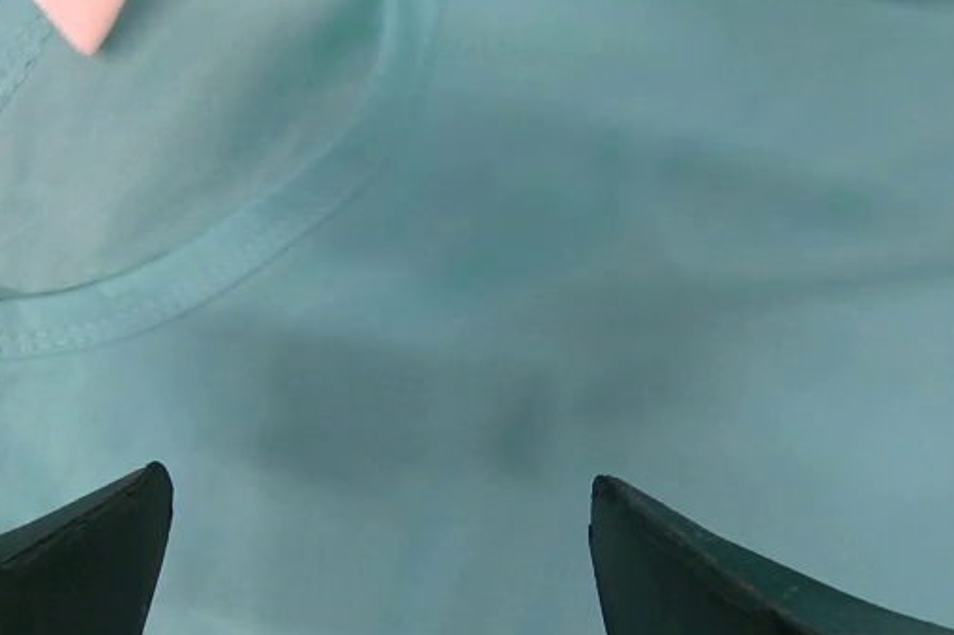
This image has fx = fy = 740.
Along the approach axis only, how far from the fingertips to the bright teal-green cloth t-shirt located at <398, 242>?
2.7 in in the pointing direction.

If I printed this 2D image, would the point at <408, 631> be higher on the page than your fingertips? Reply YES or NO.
NO.

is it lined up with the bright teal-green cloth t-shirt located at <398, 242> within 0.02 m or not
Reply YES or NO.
YES.

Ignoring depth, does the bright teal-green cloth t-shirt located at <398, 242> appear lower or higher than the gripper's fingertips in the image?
In the image, the bright teal-green cloth t-shirt located at <398, 242> appears higher than the gripper's fingertips.

